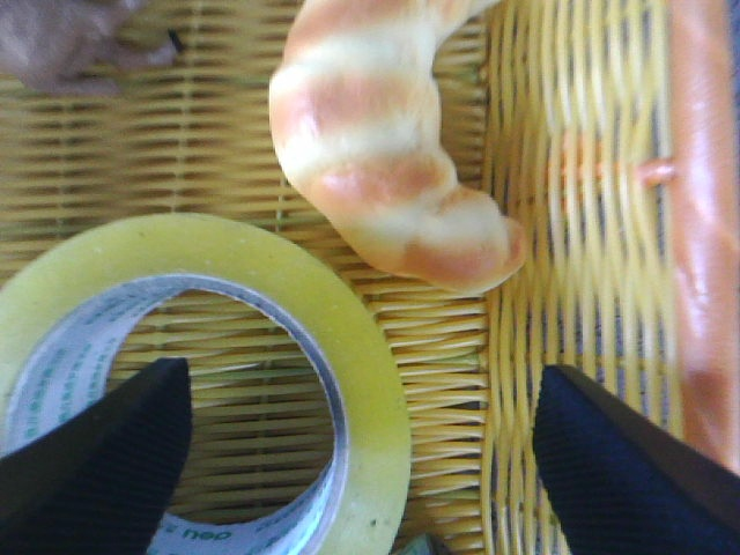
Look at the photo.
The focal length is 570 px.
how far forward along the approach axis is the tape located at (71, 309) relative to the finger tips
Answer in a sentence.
Projected onto the approach axis, the distance from the fingertips to the tape located at (71, 309) comes to 2.8 centimetres.
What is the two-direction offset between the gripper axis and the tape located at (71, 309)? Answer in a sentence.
Along its own axes, the gripper should go toward the tape located at (71, 309) by 7.5 centimetres to the left and 1.2 centimetres up.
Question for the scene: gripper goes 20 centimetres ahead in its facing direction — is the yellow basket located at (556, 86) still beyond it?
no
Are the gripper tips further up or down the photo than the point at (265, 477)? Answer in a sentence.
In the photo, the gripper tips appear further up.
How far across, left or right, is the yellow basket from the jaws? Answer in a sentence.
The horizontal offset in the image from the tool tip to the yellow basket is 5.2 centimetres to the right.
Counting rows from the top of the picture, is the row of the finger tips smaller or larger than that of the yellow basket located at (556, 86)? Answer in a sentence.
The row number is larger for the finger tips.
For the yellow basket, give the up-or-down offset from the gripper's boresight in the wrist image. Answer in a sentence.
For the arm to point straight at the yellow basket, its up/down shift in the gripper's own frame is 6.1 centimetres up.
